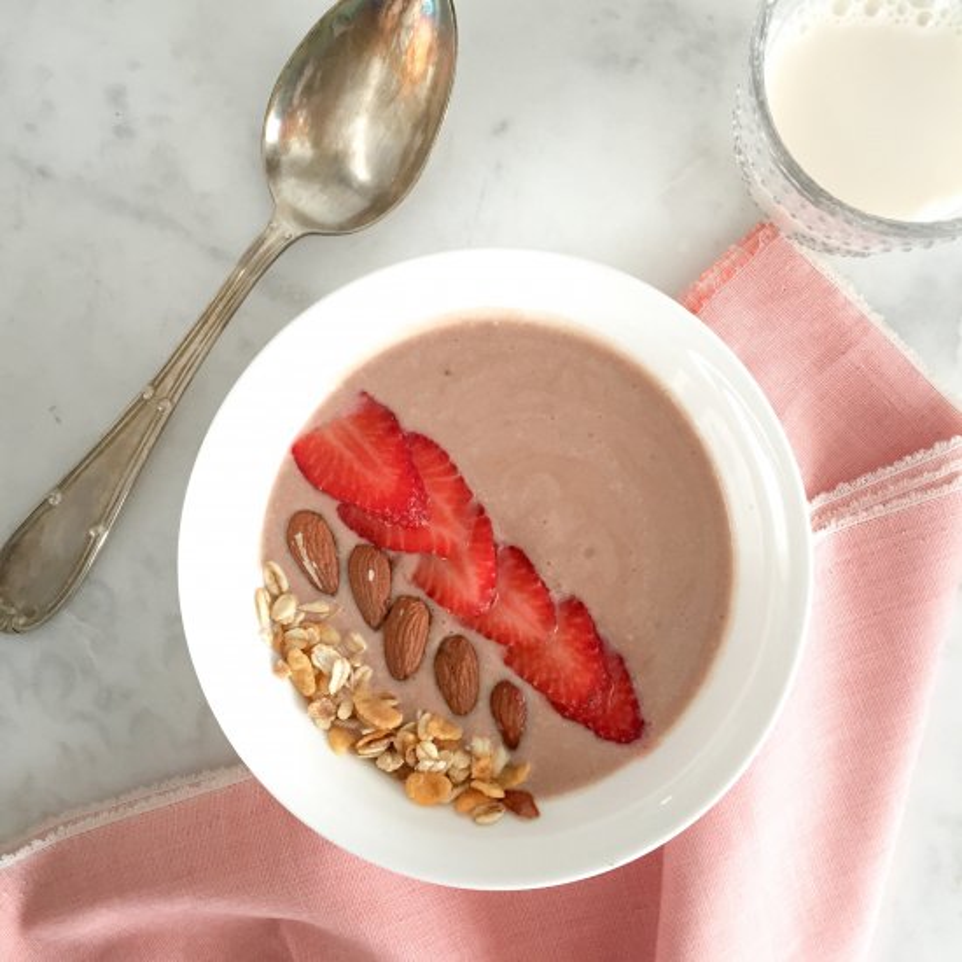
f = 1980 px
depth reading for the white bowl @ (x=593, y=807): 54.5 cm
the strawberry slice @ (x=439, y=508) distance from viewpoint: 54.8 cm
camera-to-almond @ (x=457, y=674) distance: 54.6 cm
the point at (x=90, y=663) distance from viewpoint: 57.8 cm
estimated 3D distance, the strawberry slice @ (x=439, y=508) to the whole almond @ (x=369, y=583): 2.8 cm
the whole almond @ (x=369, y=583) camera depth: 54.5 cm
depth to the point at (x=284, y=97): 56.5 cm
distance camera to the sliced strawberry @ (x=364, y=462): 54.7 cm
